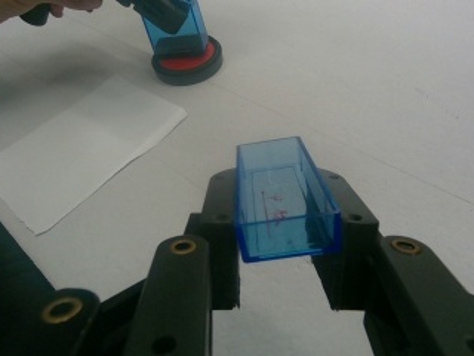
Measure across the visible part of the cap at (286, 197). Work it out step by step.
Actual span ≈ 2.5 cm
Edge pixels: (235, 204), (330, 193)
Span in pixels = √((330 − 235)² + (204 − 193)²) = 96 px
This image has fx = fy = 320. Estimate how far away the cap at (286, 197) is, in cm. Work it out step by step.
Depth = focal length × actual span / span in pixels = 320 × 2.5 / 96 = 8.3 cm
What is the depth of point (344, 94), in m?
0.270
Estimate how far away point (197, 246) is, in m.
0.071
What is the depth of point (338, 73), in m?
0.287
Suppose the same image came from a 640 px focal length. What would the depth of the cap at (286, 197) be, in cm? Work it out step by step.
Depth = focal length × actual span / span in pixels = 640 × 2.5 / 96 = 16.7 cm
